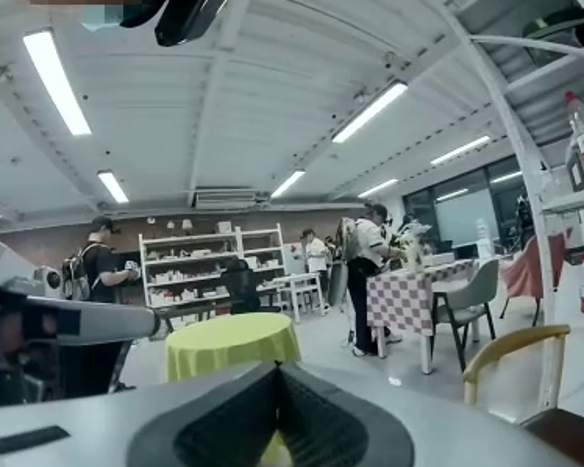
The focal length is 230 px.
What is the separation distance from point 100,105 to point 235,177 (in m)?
2.829

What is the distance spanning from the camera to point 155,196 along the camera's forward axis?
438.3 cm

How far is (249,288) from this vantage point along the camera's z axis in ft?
10.599

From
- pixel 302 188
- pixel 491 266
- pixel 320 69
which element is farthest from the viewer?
pixel 302 188

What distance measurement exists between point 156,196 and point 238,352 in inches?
181.71

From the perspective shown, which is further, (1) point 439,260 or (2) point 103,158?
(2) point 103,158

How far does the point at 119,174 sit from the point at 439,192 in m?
6.443

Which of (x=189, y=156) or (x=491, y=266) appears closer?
(x=491, y=266)

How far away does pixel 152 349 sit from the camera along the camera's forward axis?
3011 mm

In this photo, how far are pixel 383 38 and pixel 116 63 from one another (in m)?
2.462

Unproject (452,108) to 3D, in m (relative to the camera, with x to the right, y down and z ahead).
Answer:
(2.433, -1.915, 3.011)

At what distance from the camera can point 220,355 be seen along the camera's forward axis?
0.771 meters

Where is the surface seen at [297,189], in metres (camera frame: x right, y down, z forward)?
(0.133, -1.039, 5.538)

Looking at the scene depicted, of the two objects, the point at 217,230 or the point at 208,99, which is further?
the point at 217,230

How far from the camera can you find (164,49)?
1593mm

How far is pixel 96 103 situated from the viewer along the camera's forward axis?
187.5 cm

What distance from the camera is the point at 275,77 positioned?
2.254m

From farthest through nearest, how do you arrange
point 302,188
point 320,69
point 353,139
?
point 302,188, point 353,139, point 320,69

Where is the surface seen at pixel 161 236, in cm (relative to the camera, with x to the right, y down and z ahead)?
(-273.7, 4.2, 454.0)

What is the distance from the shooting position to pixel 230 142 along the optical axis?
3.354 meters

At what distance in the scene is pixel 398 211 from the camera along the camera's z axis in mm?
5339

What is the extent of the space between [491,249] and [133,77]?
6415 millimetres

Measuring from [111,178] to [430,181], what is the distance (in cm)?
592.0
